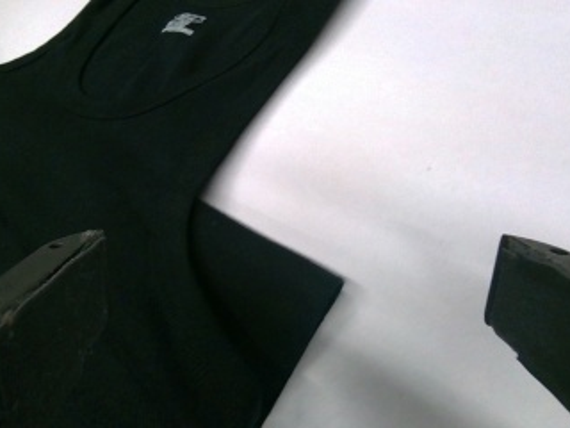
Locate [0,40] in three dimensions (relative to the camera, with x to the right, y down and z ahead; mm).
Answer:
(-249, -153, 320)

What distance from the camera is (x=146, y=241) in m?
0.174

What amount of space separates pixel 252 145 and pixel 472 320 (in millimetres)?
127

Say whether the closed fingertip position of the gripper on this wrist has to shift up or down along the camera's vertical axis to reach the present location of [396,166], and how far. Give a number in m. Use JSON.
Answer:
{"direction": "up", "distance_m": 0.028}

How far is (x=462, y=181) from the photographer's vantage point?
0.169 meters

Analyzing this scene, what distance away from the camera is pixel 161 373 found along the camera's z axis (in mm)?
144

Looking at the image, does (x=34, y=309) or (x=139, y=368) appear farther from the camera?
(x=139, y=368)

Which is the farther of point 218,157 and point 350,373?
point 218,157

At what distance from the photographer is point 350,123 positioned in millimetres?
197

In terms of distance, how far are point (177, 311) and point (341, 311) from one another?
65 millimetres

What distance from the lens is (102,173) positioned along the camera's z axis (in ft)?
0.669

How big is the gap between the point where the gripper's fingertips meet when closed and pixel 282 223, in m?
0.062

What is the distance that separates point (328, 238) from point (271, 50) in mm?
130

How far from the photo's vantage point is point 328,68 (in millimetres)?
221

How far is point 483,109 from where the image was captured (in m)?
0.186

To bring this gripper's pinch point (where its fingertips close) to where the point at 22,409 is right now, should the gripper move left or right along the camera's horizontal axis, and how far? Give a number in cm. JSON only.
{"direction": "left", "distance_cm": 4.0}

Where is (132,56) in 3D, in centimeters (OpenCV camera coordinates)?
(-10.6, -10.9, 26.0)

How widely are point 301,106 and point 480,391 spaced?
5.93 inches

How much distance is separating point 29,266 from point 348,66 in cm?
19.6

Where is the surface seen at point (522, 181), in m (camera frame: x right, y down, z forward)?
(0.096, -0.013, 0.163)

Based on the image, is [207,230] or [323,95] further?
[323,95]

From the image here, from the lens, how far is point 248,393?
138 millimetres

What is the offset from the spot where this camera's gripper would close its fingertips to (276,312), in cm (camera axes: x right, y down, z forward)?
(-0.4, 3.2, 3.8)

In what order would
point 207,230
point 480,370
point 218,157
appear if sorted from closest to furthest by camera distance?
point 480,370
point 207,230
point 218,157

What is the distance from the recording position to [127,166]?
203 millimetres

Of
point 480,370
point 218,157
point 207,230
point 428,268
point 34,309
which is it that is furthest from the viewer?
point 218,157

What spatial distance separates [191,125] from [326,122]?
0.074 meters
